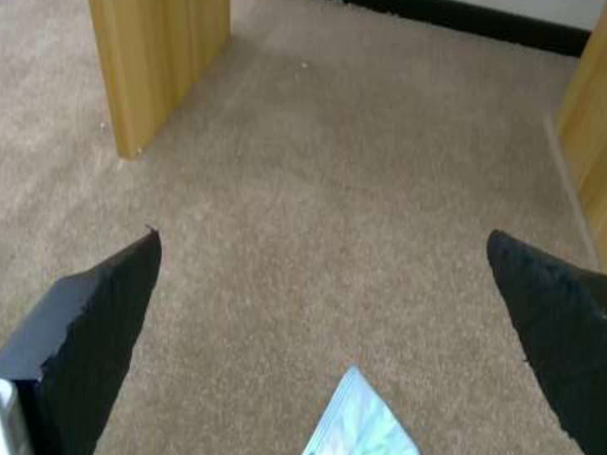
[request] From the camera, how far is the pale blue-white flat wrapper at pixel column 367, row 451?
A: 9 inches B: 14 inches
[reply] B
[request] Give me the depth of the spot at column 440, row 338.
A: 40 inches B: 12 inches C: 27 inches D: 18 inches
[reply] D
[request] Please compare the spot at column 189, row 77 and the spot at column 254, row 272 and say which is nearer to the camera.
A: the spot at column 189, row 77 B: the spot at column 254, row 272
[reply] B
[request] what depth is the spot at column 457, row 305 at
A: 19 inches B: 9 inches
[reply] A
